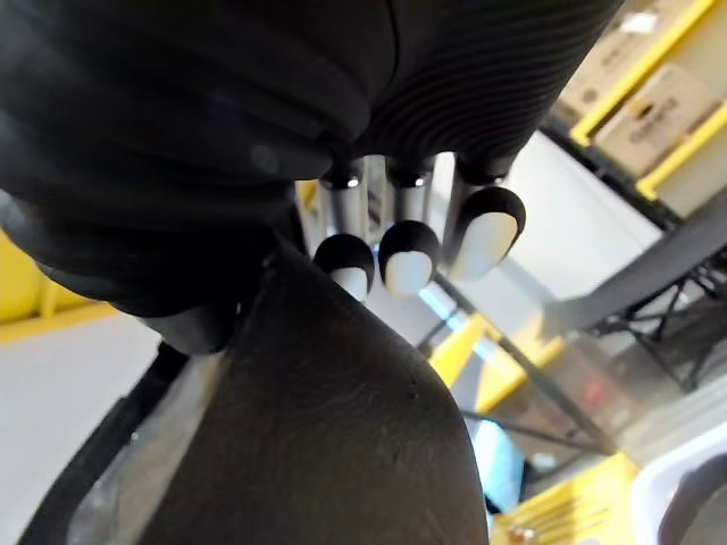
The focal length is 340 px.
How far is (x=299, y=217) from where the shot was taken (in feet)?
0.281

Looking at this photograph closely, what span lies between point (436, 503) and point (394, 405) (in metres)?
0.022

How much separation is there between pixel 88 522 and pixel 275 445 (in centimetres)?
4.5

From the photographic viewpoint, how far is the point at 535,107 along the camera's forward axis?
3.02 inches

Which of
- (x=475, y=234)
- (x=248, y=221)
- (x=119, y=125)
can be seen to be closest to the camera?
(x=119, y=125)

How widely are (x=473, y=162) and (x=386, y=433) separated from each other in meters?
0.076

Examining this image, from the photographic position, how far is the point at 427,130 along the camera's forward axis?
0.274 ft

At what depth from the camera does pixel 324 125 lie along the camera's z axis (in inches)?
2.51

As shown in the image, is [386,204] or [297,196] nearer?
[297,196]

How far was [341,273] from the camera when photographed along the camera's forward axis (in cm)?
11.7

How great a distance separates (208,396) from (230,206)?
0.113 ft

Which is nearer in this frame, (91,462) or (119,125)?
(119,125)

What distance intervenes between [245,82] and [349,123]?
23 mm

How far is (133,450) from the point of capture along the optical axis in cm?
6.9

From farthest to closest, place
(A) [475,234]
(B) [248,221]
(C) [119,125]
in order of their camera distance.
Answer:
(A) [475,234]
(B) [248,221]
(C) [119,125]

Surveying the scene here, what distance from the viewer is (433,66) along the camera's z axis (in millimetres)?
64

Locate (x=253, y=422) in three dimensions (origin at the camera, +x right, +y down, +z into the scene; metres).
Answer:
(-0.018, 0.024, 0.060)

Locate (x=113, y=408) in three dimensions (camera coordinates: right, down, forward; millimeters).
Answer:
(-56, 28, 79)

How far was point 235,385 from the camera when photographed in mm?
62

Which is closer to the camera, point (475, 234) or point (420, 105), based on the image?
point (420, 105)

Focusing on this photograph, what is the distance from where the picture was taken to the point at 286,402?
64 mm

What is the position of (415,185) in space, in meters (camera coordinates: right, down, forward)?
(0.020, -0.035, 0.115)

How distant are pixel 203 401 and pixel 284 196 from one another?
0.137 ft
